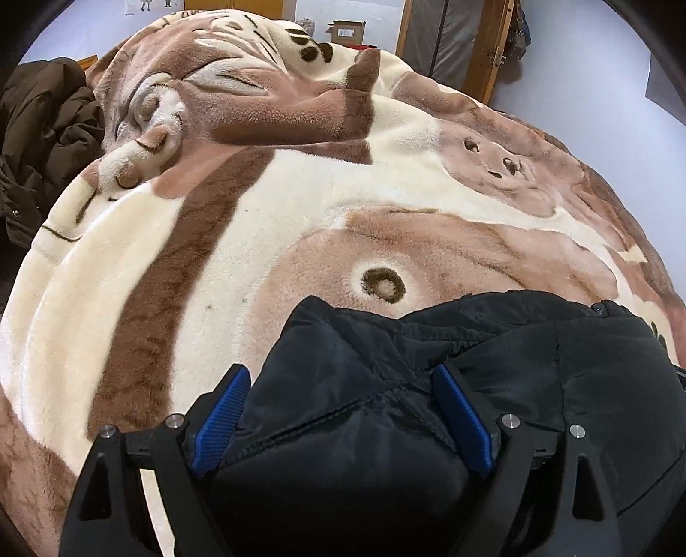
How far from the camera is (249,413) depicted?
0.098 metres

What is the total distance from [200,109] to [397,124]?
0.967ft

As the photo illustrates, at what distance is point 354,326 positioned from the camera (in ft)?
0.443

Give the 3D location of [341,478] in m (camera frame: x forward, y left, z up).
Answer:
(0.078, -0.001, -0.066)

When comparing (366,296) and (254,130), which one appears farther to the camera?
(254,130)

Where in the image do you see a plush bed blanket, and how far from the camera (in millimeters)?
(299,205), 221 millimeters

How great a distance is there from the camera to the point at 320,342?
0.127 m

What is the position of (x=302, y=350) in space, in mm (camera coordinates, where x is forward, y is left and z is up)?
(124, 17, -27)

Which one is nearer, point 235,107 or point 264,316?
point 264,316

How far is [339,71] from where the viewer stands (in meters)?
0.387

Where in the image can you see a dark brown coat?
(38,142)

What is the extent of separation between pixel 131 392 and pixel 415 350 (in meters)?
0.168

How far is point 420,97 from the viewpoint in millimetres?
443

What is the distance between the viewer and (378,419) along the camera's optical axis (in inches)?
3.95

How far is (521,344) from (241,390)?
0.486 feet

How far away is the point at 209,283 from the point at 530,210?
0.394 m

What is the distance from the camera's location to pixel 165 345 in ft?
0.448

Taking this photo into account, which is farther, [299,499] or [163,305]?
[163,305]

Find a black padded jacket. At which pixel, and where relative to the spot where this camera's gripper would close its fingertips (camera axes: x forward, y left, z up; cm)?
(492, 377), offset (-1.2, -8.2, -1.0)

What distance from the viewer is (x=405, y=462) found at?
0.081 m
